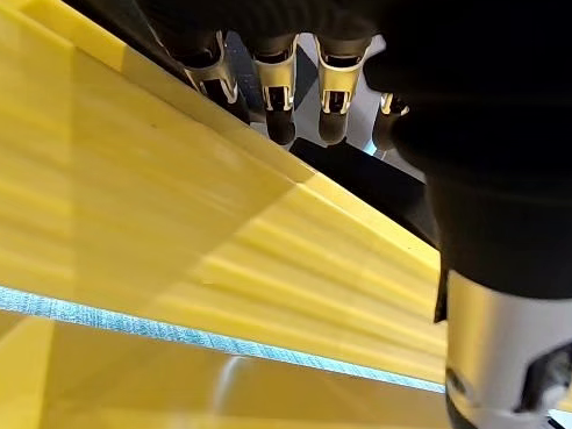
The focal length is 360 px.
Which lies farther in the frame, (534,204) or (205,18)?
(205,18)

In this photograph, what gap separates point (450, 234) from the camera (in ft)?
0.21

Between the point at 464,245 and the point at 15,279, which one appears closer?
the point at 464,245

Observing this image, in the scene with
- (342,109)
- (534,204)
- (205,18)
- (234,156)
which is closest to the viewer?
(534,204)

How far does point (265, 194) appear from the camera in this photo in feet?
0.42

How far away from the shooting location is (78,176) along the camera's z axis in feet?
0.33

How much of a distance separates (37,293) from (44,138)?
0.04m

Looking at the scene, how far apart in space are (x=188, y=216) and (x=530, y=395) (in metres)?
0.10

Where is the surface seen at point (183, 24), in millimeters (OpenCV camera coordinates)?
(-24, -43, 87)

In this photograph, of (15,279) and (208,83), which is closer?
(15,279)

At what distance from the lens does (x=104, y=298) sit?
112 millimetres

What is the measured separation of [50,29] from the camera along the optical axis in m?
0.09

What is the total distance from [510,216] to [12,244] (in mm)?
114

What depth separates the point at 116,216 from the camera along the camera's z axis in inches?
4.29

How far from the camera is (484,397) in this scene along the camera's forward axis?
0.237 ft

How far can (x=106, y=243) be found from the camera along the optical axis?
109 mm

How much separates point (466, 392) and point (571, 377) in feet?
0.06

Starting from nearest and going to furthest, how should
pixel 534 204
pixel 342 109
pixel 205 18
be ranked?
1. pixel 534 204
2. pixel 205 18
3. pixel 342 109

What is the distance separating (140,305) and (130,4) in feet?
0.36

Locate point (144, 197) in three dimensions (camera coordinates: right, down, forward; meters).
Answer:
(-0.042, -0.005, 0.111)

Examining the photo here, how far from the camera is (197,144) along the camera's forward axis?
0.376 ft

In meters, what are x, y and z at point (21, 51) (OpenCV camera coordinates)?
(-0.061, -0.038, 0.089)
